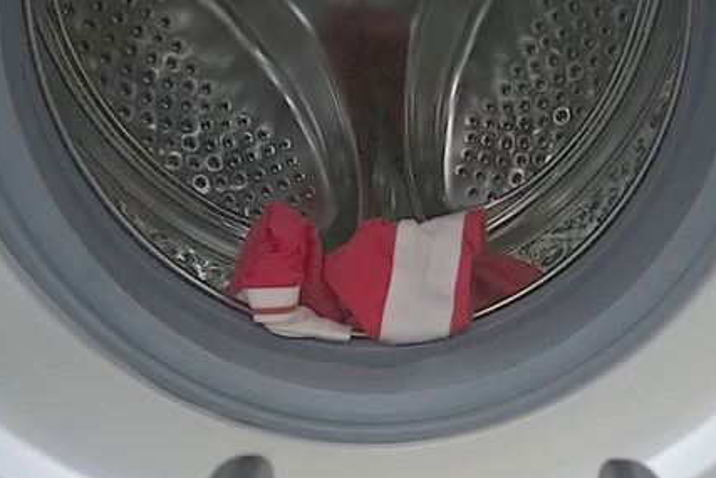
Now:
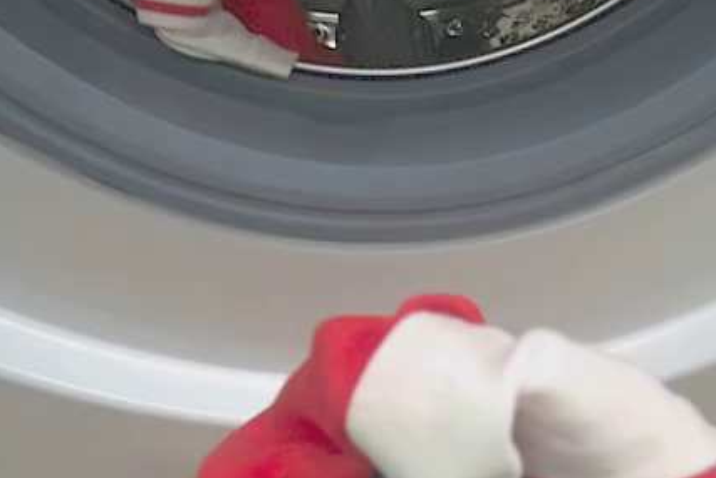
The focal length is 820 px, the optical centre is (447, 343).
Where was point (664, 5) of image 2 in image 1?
[581, 275]
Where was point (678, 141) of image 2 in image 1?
[604, 356]
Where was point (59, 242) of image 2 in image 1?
[216, 462]
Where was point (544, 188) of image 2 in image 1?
[523, 395]
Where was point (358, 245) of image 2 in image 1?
[406, 445]
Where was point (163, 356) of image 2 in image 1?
out of view
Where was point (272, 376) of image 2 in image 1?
out of view
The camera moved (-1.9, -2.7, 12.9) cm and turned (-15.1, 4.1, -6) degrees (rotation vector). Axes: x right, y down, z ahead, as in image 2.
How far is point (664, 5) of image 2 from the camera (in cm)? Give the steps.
Same point in image 1: (581, 275)
Lens distortion: small
With the camera's turn undone = (581, 275) rotated by (15.1, -4.1, 6) degrees = (545, 62)
Parallax in x = 545 - 664 = -119 px
Pixels from centre = 545 - 447 = 98 px
Depth = (focal length · move right - pixels from centre · move ahead) / parallax = (820 · (-1.9) - 98 · 12.9) / (-119) = (-1558 - 1264.2) / (-119) = -2822.2 / (-119) = 23.7 cm
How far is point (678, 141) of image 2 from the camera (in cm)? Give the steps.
Same point in image 1: (604, 356)
Lens distortion: small
With the camera's turn undone = (604, 356) rotated by (15.1, -4.1, 6) degrees = (557, 151)
Parallax in x = 557 - 678 = -121 px
Pixels from centre = 557 - 447 = 110 px
Depth = (focal length · move right - pixels from centre · move ahead) / parallax = (820 · (-1.9) - 110 · 12.9) / (-121) = (-1558 - 1419) / (-121) = -2977 / (-121) = 24.6 cm
